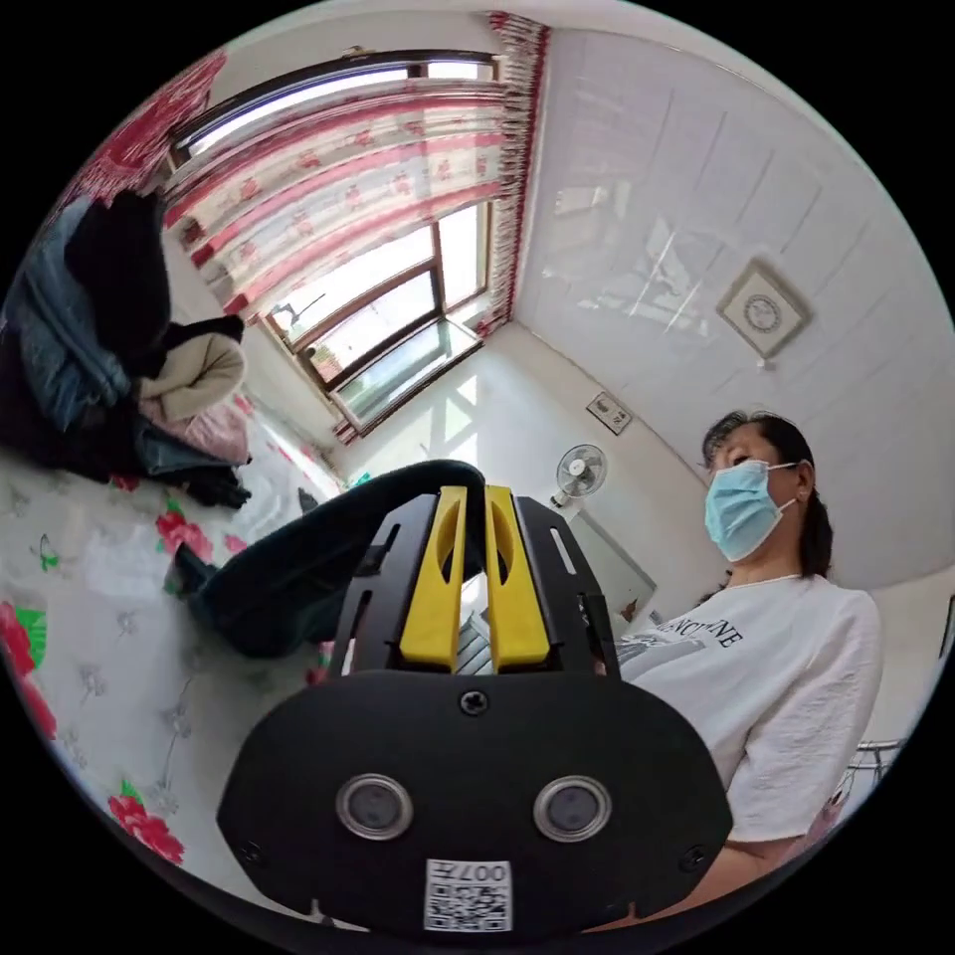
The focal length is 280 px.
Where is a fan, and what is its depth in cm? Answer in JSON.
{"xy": [582, 469], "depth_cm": 216.1}
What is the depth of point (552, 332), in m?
2.597
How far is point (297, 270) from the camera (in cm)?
108.6
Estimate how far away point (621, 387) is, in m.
2.493
